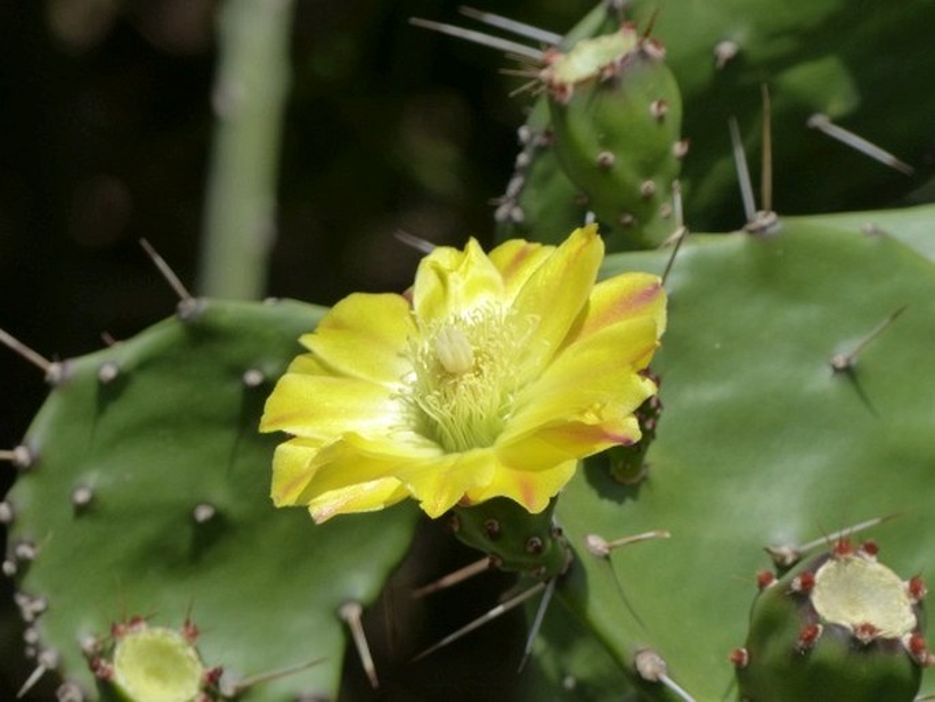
Report the depth value at the flower petal @ x=590, y=376.
45.6 cm
How much extra distance from the camera does the spot at pixel x=725, y=174 have compared with the yellow cactus flower @ x=466, y=381?
12.8 cm
For this image, determine the depth of the cactus fruit @ x=619, y=131.
54.6 cm
please estimate depth for the flower center
47.7 cm
How far away from the viewer does the spot at pixel x=595, y=510 sit?
52.7 cm
Camera distance of the spot at pixel x=260, y=568?
56.6 cm
Estimate the true distance between the flower petal @ x=590, y=376 and the yellow cactus flower @ x=466, y=381.
2.9 cm
